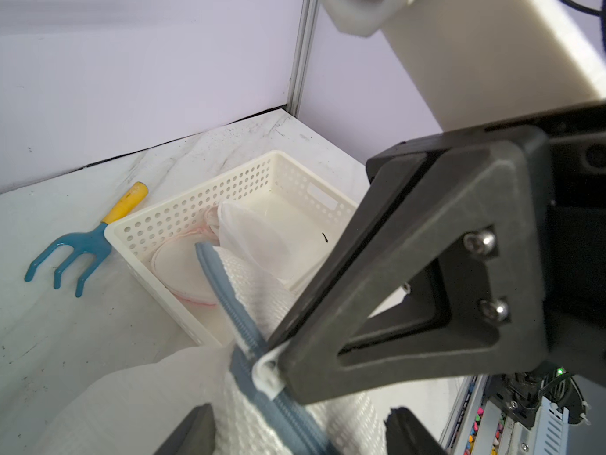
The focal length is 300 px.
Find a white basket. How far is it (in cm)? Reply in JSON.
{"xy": [272, 185], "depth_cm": 61.2}
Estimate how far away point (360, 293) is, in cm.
8.0
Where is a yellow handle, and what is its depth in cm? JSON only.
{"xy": [137, 192], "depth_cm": 50.5}
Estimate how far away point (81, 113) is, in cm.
49.2
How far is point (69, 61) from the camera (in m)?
0.442
